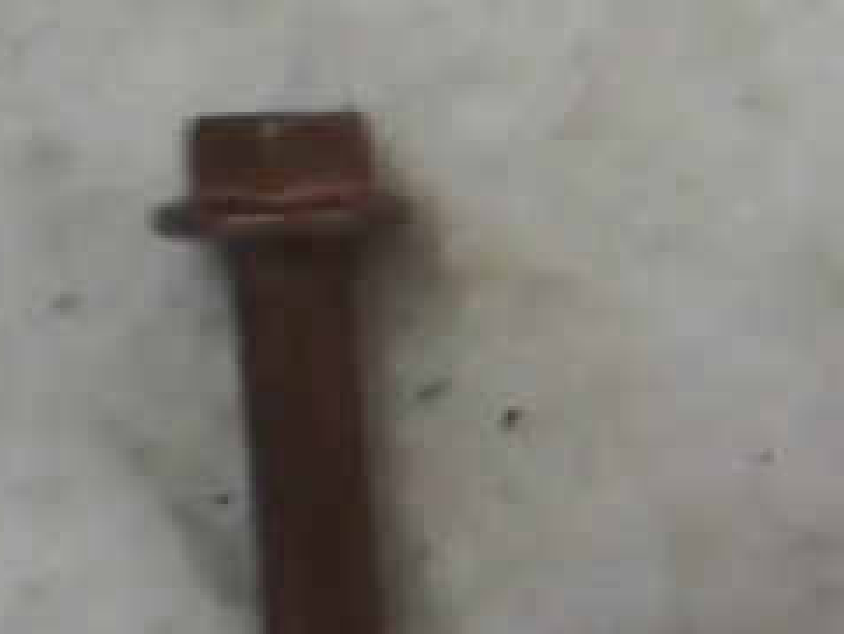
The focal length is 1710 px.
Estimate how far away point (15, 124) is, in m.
0.143
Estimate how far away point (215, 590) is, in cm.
14.7
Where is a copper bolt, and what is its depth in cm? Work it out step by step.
Pixel: (285, 190)
Edges: (254, 116), (381, 615)
Apparent size = sqrt((381 - 254)**2 + (615 - 116)**2) = 515 px
Actual size ~ 4.2 cm
Depth = focal length * actual size / apparent size = 1710 * 4.2 / 515 = 13.9 cm
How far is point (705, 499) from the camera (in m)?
0.150
